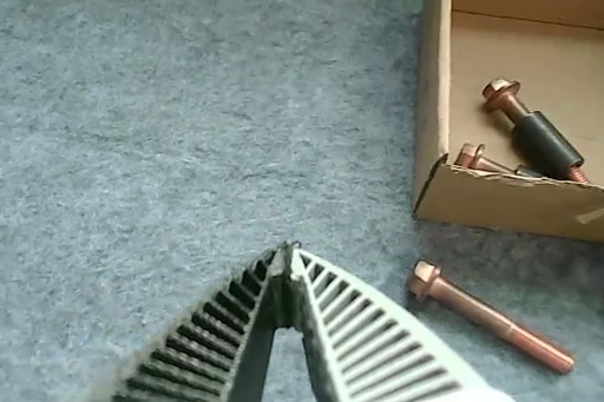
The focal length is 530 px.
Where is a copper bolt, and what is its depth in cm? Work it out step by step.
Location: (426, 281)
Edges: (412, 274), (573, 360)
Apparent span = √((573 - 412)² + (360 - 274)²) = 183 px
Actual span ≈ 7.4 cm
Distance = focal length · actual span / apparent span = 530 · 7.4 / 183 = 21.4 cm
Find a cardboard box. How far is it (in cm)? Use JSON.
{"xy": [591, 30], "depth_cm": 33.0}
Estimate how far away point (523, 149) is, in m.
0.28
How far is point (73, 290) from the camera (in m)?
0.23
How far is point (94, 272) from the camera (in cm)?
23.5
